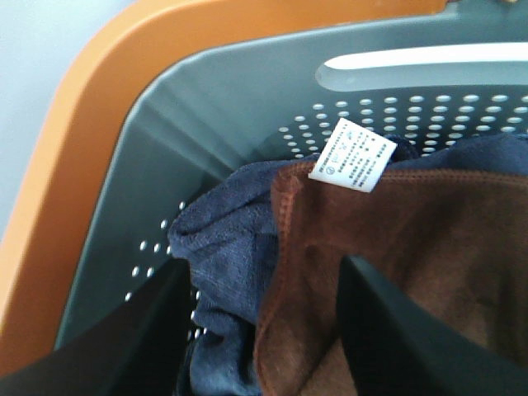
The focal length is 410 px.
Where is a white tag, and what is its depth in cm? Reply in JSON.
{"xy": [351, 155], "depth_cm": 17.9}
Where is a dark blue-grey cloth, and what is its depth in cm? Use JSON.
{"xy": [223, 247], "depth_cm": 18.9}
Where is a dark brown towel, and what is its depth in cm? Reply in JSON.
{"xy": [412, 238], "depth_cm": 17.8}
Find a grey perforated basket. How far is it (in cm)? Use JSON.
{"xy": [206, 106], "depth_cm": 16.7}
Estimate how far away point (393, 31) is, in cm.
13.2
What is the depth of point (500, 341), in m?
0.157
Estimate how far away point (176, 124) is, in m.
0.165
